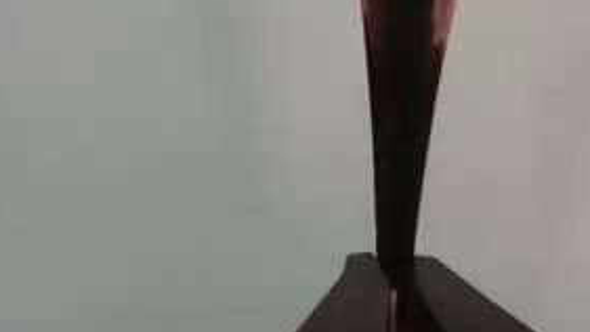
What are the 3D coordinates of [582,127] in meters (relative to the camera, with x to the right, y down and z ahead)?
(0.070, -0.009, 0.162)

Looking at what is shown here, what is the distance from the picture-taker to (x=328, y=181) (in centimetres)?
14.2

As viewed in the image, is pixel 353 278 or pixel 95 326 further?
pixel 95 326

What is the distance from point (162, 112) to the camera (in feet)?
0.43

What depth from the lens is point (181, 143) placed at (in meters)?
0.13

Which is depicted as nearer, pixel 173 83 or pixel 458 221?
pixel 173 83

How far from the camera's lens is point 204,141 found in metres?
0.13

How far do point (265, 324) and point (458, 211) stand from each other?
5.0cm

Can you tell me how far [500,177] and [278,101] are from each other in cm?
5.6

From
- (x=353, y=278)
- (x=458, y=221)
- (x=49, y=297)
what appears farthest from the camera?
(x=458, y=221)

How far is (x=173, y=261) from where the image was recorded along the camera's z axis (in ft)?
0.44

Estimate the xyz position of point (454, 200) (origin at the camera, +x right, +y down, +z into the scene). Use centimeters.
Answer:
(3.6, 0.8, 15.1)

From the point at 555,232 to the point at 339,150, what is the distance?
0.06 metres

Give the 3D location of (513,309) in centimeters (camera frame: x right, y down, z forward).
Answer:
(5.1, 3.4, 15.7)

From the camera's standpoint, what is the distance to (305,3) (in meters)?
0.14

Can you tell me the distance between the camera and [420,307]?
8.6 cm

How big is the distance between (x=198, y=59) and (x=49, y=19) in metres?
0.03

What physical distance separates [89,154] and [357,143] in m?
0.05

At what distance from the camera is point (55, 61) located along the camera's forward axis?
0.12 metres

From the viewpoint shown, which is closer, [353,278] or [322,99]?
[353,278]

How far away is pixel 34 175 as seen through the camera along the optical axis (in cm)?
12.5

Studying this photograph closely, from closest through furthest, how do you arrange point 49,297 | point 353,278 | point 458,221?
point 353,278 → point 49,297 → point 458,221
